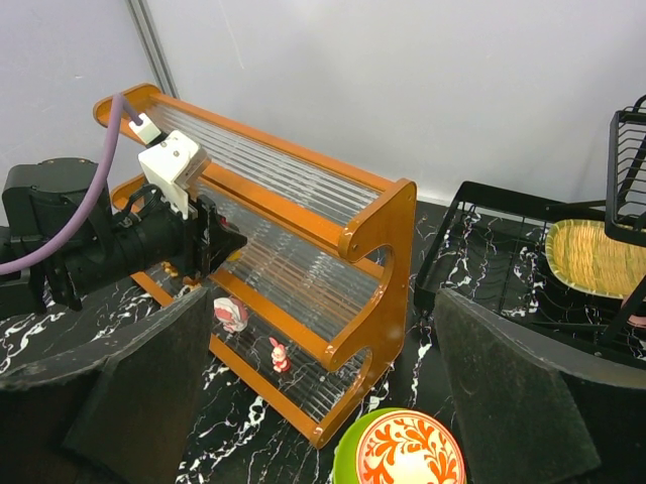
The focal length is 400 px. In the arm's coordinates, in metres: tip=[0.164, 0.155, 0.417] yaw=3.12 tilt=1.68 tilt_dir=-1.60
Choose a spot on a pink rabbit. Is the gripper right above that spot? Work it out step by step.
Pink rabbit: at (274, 353)
Where the gripper would land: below the picture
Offset right in the picture ≈ -0.113 m
Offset up in the picture ≈ 0.196 m
Picture right, in the arm's axes = (cos(yaw), sin(yaw)) = (cos(3.12), sin(3.12)) = (-1.000, 0.022)
Picture up, in the arm's axes = (-sin(yaw), cos(yaw)) = (-0.022, -1.000)
Move = offset right × picture right + offset up × picture up = -0.113 × (-1.000, 0.022) + 0.196 × (-0.022, -1.000) = (0.109, -0.198) m
Target = tip + move = (0.164, 0.155) + (0.109, -0.198) = (0.273, -0.043) m
Distance to move = √(0.109² + (-0.198)²) = 0.226 m
Lined up (within 0.02 m)? 0.226 ≥ 0.02, so no
